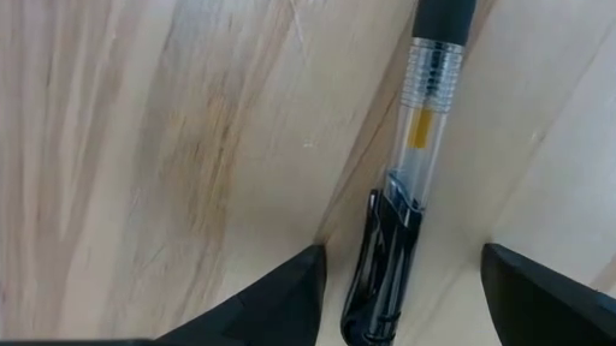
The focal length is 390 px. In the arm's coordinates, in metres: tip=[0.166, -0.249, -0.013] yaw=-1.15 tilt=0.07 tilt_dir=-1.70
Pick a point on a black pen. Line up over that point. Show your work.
Black pen: at (402, 203)
Going straight down, the gripper lands at: (399, 262)
Gap right in the picture ≈ -0.002 m
Gap up in the picture ≈ 0.023 m
Picture right, in the arm's axes = (cos(yaw), sin(yaw)) = (cos(-1.15), sin(-1.15)) = (0.408, -0.913)
Picture up, in the arm's axes = (-sin(yaw), cos(yaw)) = (0.913, 0.408)
Move = gap right × picture right + gap up × picture up = -0.002 × (0.408, -0.913) + 0.023 × (0.913, 0.408) = (0.020, 0.011) m
Goal = tip + move = (0.166, -0.249) + (0.020, 0.011) = (0.186, -0.238) m
Length of the move = √(0.020² + 0.011²) = 0.023 m
Lined up to begin with (within 0.02 m)? 0.023 ≥ 0.02, so no
